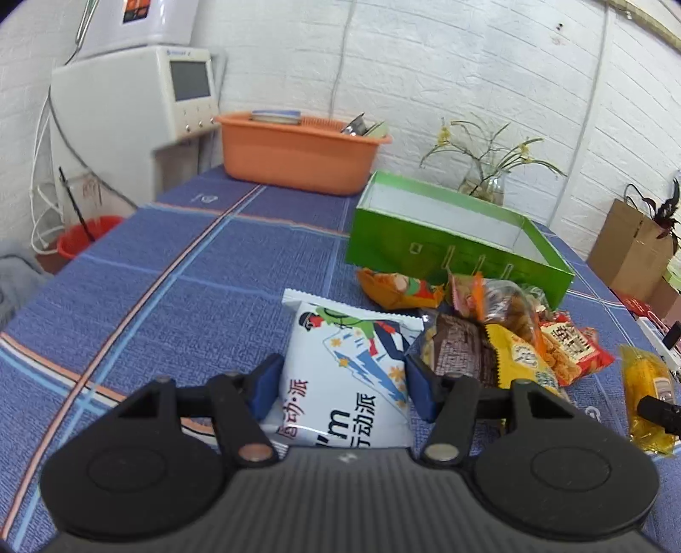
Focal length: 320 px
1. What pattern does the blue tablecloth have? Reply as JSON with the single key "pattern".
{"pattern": "stripes"}
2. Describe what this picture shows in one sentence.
A black two-fingered gripper is at a white snack packet on a table covered in blue cloth, with other colourful packets, an open green box and an orange basin behind it against a white brick wall.
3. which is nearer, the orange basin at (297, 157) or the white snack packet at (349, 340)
the white snack packet
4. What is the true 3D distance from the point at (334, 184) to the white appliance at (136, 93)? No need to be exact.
approx. 464 millimetres
